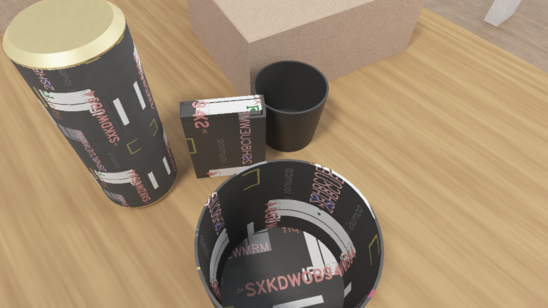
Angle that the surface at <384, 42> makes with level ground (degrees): 90
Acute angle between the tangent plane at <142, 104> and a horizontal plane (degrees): 90
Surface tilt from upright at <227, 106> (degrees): 90
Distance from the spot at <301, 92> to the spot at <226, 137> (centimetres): 8.7
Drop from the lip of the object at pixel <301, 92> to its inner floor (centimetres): 4.7
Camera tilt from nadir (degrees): 36
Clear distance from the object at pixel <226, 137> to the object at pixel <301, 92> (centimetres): 0.7
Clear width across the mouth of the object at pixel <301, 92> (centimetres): 5.1
